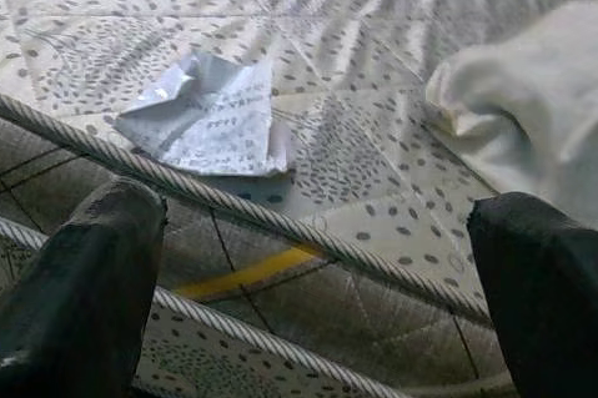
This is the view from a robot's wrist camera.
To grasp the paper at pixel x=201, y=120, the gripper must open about 8 cm.
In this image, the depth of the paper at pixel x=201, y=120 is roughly 30 cm.
